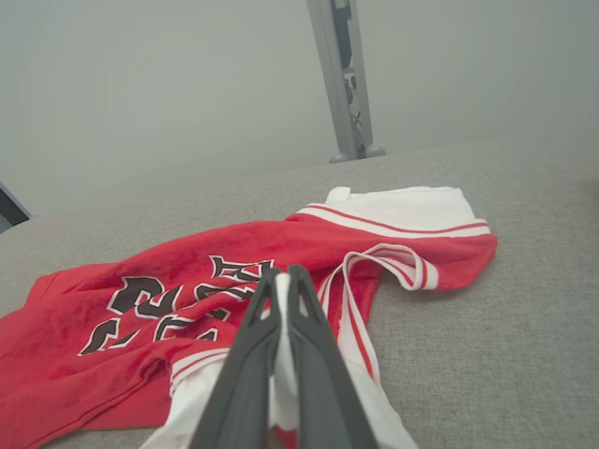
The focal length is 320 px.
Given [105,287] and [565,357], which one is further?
[105,287]

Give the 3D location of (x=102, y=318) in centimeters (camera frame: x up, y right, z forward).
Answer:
(-7.7, -16.0, 25.5)

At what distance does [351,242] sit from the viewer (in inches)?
8.61

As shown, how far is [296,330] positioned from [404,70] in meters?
0.61

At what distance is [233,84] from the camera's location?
625 mm

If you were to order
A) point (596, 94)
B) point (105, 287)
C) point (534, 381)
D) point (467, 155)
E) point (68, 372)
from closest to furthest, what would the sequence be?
point (534, 381)
point (68, 372)
point (105, 287)
point (467, 155)
point (596, 94)

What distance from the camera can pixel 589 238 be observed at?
8.44 inches

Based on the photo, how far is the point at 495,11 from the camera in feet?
1.62

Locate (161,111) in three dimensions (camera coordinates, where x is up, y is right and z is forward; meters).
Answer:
(0.243, -0.297, 0.679)

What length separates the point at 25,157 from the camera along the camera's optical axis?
0.81 meters

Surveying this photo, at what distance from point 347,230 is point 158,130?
2.068ft

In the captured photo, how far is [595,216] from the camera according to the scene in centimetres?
22.9

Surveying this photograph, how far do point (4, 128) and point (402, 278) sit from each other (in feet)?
3.31

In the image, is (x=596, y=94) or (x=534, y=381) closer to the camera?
(x=534, y=381)

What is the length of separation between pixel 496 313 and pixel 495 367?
0.03m

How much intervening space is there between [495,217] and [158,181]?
2.476ft

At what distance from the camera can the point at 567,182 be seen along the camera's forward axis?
265 millimetres

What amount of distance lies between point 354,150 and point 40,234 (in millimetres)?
587

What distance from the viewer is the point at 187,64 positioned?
609 millimetres

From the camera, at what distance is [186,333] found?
20.6 cm

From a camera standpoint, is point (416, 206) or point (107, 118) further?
point (107, 118)

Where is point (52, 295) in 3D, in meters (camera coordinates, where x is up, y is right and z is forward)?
(-0.065, -0.224, 0.280)

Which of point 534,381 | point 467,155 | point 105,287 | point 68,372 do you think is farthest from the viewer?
point 467,155
